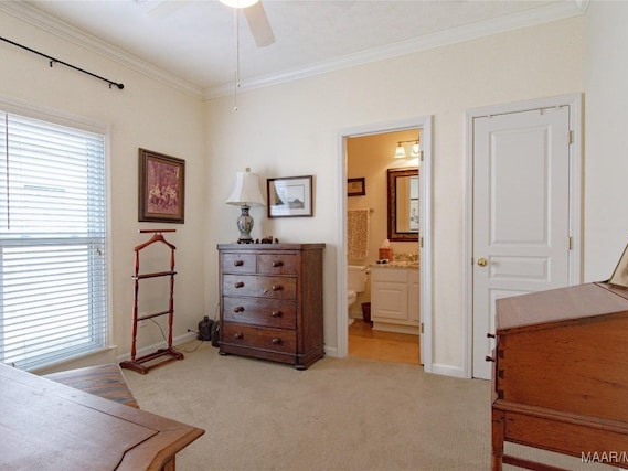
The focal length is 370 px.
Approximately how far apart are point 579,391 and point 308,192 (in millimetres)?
2736

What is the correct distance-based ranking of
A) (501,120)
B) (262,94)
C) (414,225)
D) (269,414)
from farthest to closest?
(414,225), (262,94), (501,120), (269,414)

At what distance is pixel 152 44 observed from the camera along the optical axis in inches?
120

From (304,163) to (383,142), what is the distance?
1.79m

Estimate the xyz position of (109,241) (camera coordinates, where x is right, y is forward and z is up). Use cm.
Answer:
(-174, 304, -5)

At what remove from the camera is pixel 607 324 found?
1.03 metres

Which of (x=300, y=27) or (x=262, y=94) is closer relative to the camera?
(x=300, y=27)

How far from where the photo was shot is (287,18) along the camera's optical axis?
2.70 meters

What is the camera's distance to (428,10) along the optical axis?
8.73 feet

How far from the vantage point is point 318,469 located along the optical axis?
1.79 meters

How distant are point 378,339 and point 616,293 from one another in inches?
120

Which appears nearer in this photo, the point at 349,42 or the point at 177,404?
the point at 177,404

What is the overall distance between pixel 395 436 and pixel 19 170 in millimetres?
2977

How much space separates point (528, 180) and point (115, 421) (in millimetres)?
2902

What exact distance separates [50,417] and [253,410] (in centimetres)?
154

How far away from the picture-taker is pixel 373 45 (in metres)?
3.16

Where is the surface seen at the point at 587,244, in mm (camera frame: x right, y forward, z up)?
(1824, 2525, -59)

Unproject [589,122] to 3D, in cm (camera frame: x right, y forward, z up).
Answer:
(182, 250, 74)

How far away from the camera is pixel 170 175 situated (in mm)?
3639

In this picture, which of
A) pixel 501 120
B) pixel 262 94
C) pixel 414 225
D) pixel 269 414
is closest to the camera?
pixel 269 414

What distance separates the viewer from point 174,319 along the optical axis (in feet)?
12.3

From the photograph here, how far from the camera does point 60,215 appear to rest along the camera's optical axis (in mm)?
2704
